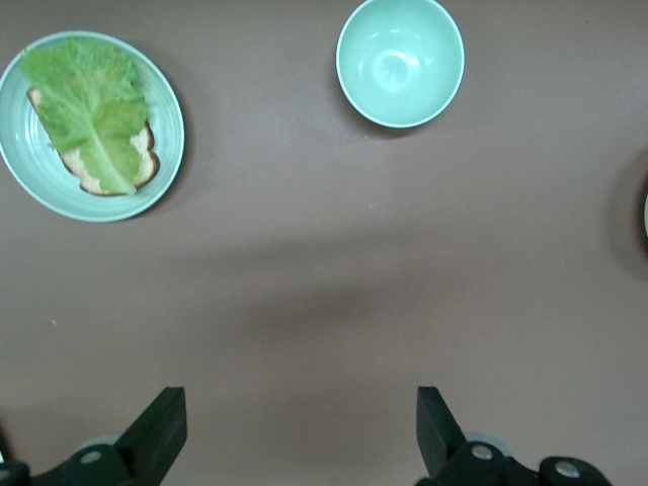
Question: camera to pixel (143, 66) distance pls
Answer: 42.3 cm

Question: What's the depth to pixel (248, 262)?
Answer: 48.2 cm

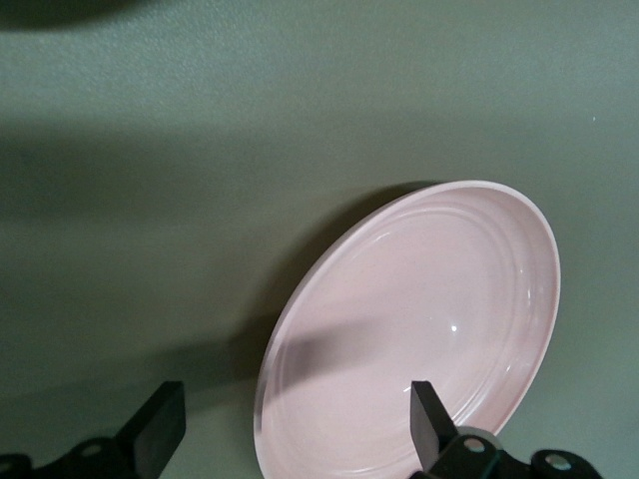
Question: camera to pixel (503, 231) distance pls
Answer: 21.1 cm

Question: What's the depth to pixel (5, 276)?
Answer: 12.3 cm

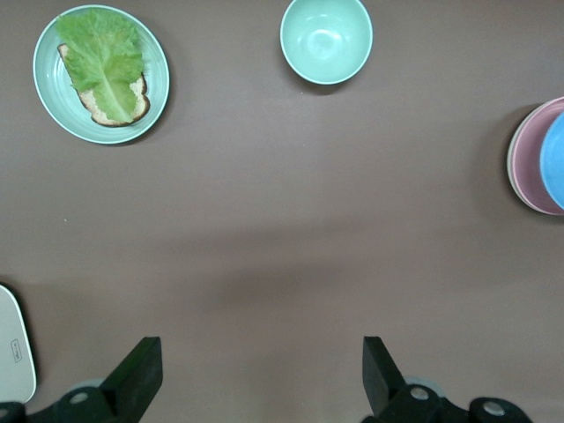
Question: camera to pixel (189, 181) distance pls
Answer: 56.5 cm

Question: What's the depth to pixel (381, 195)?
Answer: 58.6 cm

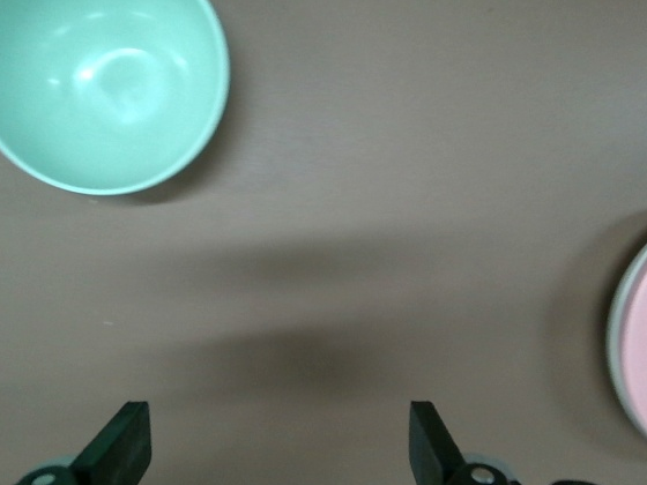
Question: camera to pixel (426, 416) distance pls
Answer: 13.7 cm

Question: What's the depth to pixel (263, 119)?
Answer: 29.4 cm

